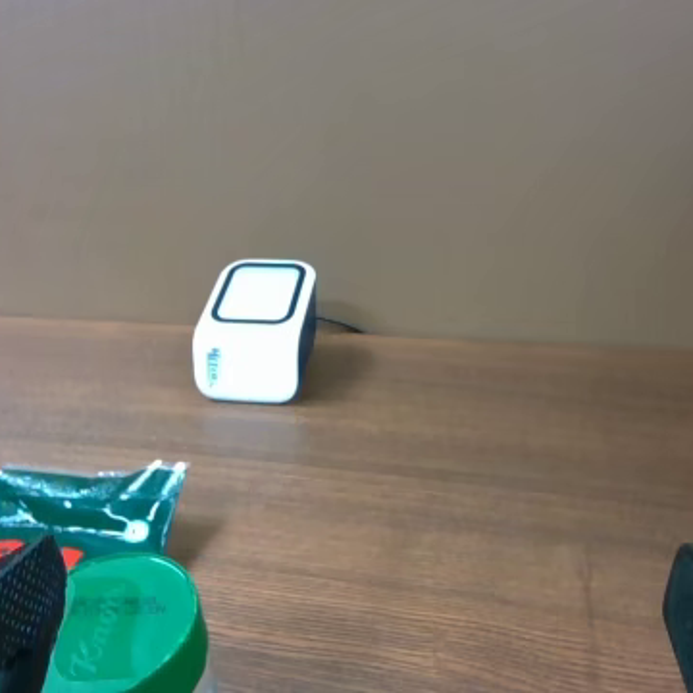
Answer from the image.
* **sideways offset of the jar @ (133, 636) from fingertips:** 6.0 centimeters to the left
* **Up or down in image to aim the fingers at the jar @ (133, 636):** down
* **tool tip to the jar @ (133, 636) along axis:** 4.3 centimeters
